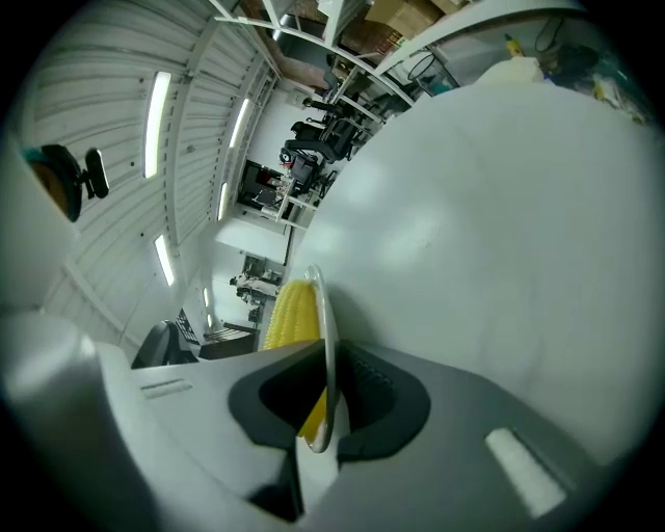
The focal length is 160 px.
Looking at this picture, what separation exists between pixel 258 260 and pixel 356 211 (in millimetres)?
4626

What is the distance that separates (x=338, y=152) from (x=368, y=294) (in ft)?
5.394

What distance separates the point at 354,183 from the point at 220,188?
4545mm

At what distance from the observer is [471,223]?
6.2cm

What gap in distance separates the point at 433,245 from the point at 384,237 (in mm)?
44

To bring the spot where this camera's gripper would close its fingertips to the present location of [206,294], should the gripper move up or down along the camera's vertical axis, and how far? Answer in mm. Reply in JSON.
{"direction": "down", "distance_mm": 1017}

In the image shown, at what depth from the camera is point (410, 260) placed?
9.3cm

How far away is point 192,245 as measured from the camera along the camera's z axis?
3140 millimetres

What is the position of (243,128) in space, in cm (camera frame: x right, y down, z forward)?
(-234.4, -350.0, 295.0)

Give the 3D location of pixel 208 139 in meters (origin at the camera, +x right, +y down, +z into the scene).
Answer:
(-2.546, -2.509, 2.143)

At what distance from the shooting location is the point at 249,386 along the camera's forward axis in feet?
0.189

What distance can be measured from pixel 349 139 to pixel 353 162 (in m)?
1.519

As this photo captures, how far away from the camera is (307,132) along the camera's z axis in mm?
2001

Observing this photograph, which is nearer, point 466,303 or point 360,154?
point 466,303

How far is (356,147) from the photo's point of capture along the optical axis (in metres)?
2.169

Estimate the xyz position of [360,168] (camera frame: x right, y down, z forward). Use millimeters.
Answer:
(34, -128, 191)

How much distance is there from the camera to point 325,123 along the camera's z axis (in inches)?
116.59

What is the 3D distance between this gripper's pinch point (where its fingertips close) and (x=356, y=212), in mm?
131

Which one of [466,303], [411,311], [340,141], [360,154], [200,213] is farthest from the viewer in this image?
[200,213]

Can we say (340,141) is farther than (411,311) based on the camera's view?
Yes

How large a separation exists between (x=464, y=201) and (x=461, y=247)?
0.087 feet

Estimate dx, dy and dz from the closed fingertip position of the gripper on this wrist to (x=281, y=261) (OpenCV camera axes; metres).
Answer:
(-1.549, -0.132, 4.312)

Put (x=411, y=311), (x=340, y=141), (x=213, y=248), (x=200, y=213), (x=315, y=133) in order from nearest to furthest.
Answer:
1. (x=411, y=311)
2. (x=340, y=141)
3. (x=315, y=133)
4. (x=200, y=213)
5. (x=213, y=248)

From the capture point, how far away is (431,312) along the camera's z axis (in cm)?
7.2

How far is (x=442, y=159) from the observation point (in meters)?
0.082

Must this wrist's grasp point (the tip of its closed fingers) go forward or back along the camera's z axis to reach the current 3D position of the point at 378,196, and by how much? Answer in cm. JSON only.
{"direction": "forward", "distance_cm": 3.3}
